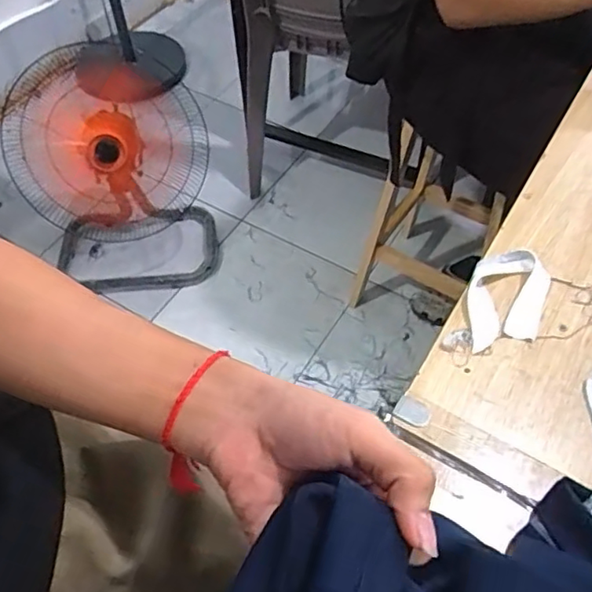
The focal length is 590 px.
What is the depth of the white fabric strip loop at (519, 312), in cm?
53.4
